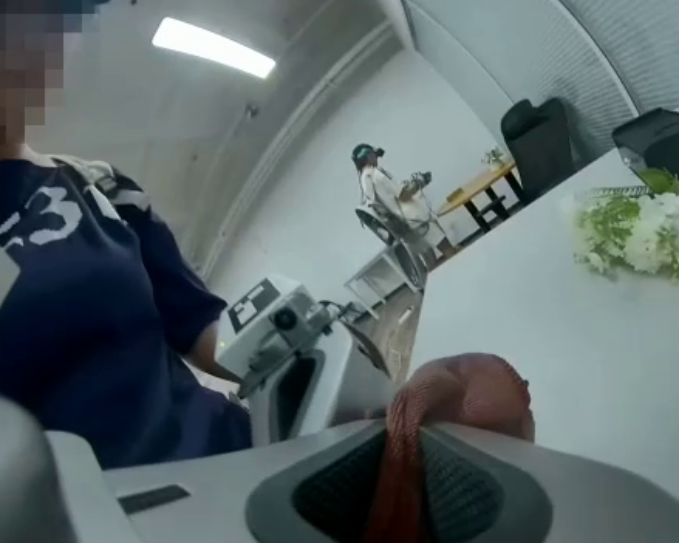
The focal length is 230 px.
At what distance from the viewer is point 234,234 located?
170.51 inches

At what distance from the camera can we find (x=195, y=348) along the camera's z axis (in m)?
0.306

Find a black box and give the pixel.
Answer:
(672, 141)

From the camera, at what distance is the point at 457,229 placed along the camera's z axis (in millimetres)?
2675

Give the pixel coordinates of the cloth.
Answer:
(393, 532)

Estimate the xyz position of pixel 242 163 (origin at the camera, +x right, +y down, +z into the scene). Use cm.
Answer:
(-141.3, -152.5, 329.4)

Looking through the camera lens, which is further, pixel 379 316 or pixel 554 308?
pixel 379 316

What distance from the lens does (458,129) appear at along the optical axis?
93.84 inches

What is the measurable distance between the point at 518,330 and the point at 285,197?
377.7cm

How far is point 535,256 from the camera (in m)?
0.313

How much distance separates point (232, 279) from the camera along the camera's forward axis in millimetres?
4744

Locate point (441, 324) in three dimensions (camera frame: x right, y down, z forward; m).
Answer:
(0.188, 0.097, 0.398)

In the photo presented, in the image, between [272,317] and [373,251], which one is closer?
[272,317]

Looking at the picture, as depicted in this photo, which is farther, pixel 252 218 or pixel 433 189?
pixel 252 218

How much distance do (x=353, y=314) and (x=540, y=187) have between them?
3.114 meters

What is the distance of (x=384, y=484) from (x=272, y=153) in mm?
3724

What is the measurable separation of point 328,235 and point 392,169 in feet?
4.266

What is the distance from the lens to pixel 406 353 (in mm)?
1863

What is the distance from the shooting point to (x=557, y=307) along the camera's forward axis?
19.9 centimetres
